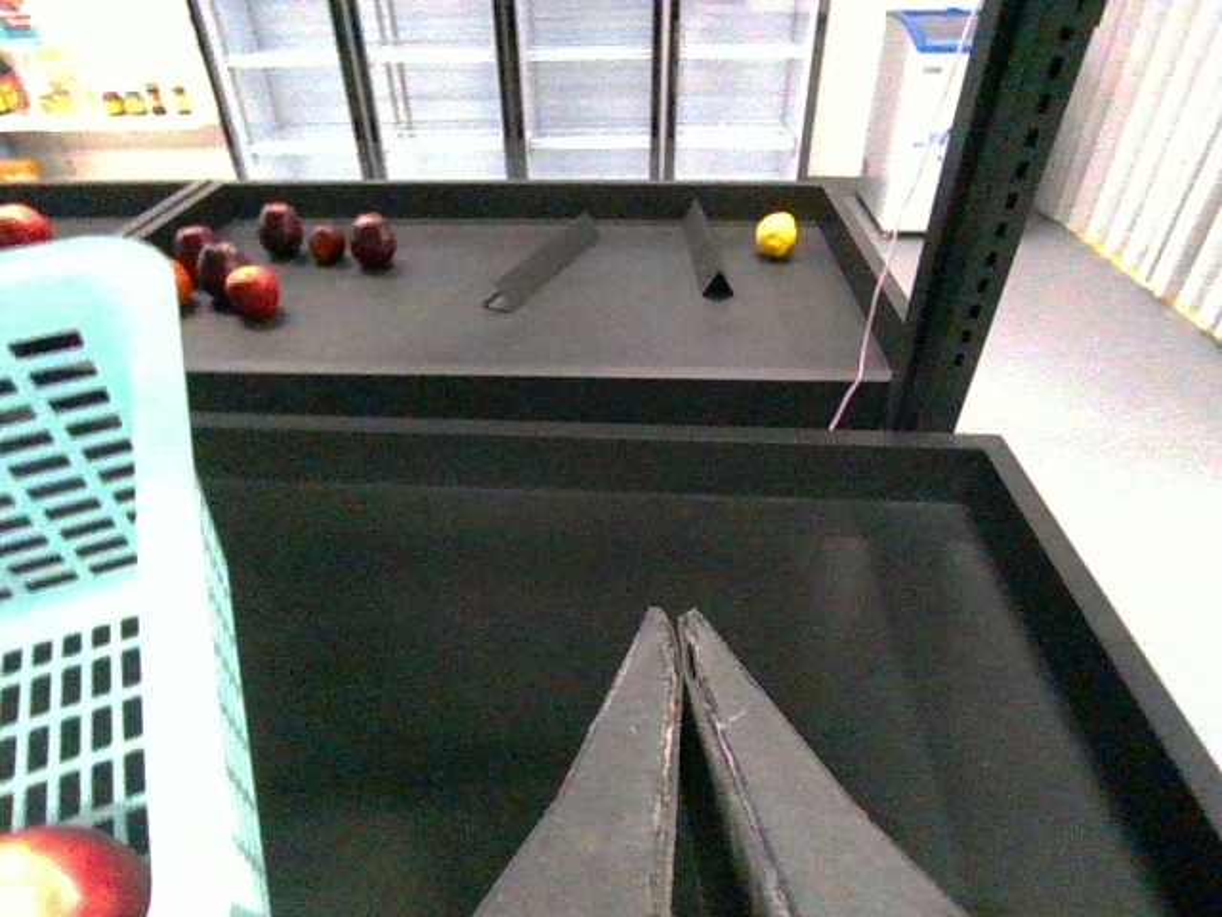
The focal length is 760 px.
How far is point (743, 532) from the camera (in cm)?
73.4
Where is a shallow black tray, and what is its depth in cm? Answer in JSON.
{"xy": [812, 568], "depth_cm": 69.6}
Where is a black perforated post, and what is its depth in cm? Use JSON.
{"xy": [1033, 42], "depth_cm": 54.7}
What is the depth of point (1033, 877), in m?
0.47
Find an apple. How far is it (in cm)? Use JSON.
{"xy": [23, 228], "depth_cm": 128.9}
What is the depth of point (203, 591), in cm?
21.1
